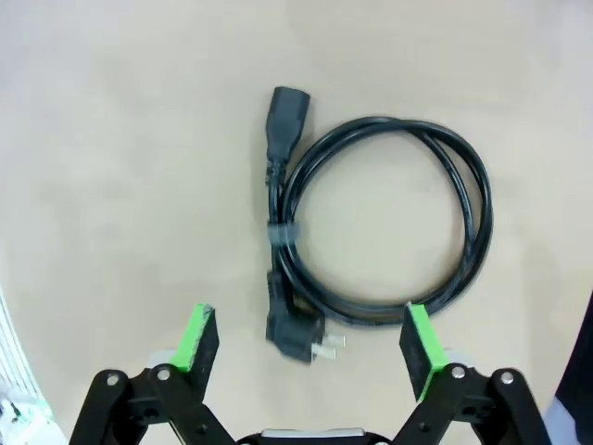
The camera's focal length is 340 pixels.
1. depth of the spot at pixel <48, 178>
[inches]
8.6 inches.
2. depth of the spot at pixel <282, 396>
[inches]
10.3 inches.
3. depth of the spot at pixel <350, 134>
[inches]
7.6 inches.
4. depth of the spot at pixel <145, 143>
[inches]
8.3 inches.
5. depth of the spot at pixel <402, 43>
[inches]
7.4 inches.
